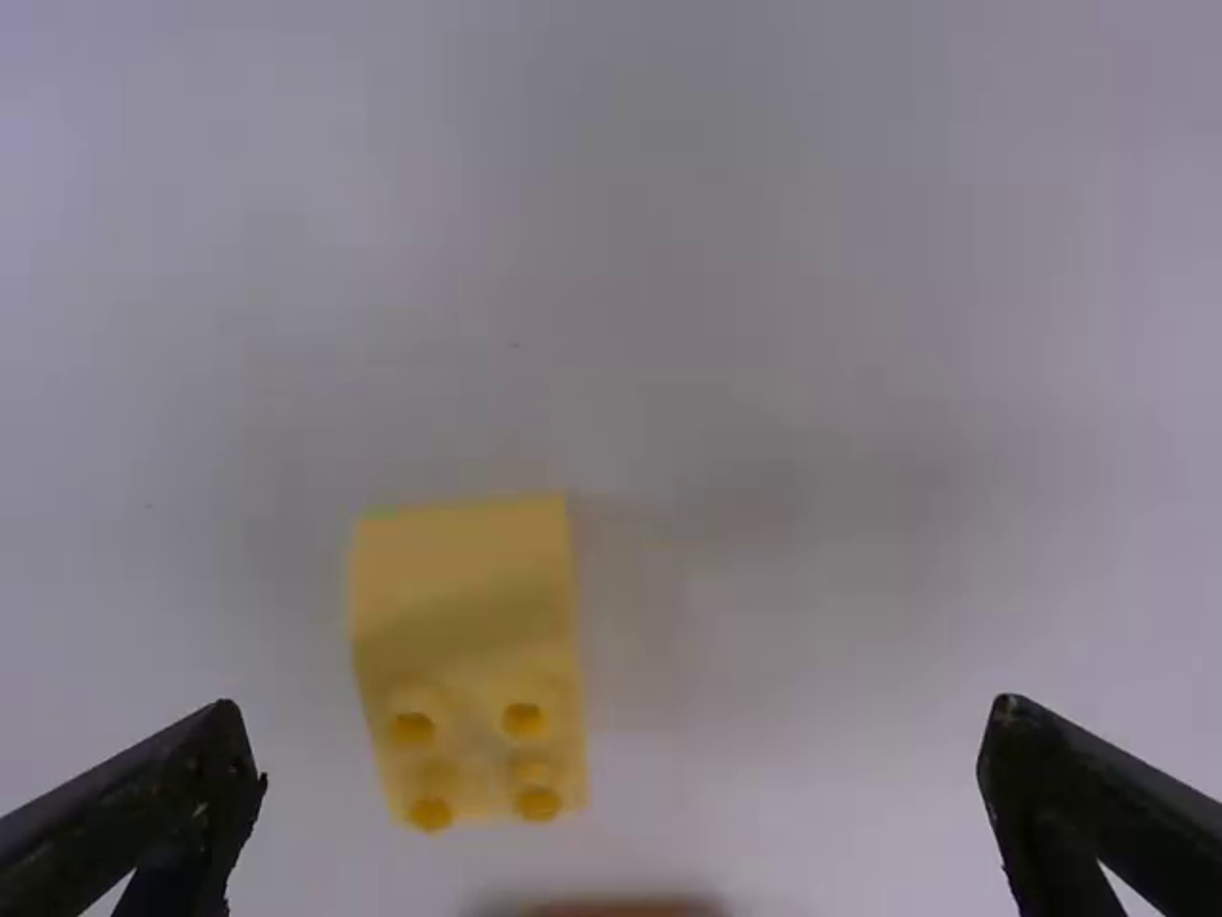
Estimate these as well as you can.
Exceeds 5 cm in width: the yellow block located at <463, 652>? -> Nope
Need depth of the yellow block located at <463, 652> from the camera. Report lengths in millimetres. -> Maybe 98 mm.
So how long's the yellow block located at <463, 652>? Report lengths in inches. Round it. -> About 2 in, I think.
